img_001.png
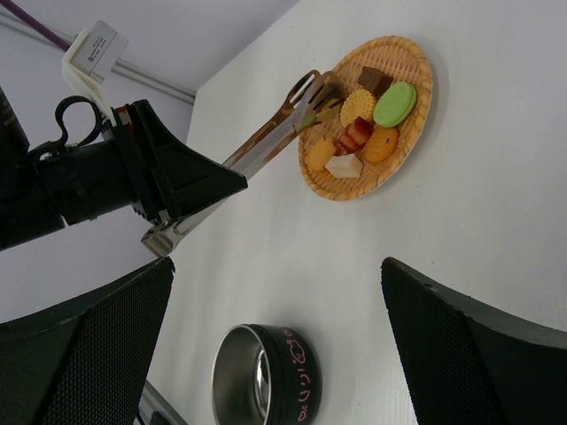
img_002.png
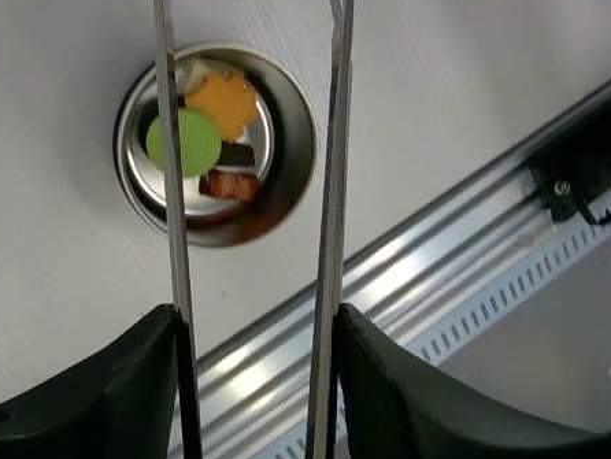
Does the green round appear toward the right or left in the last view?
left
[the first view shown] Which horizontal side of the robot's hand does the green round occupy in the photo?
right
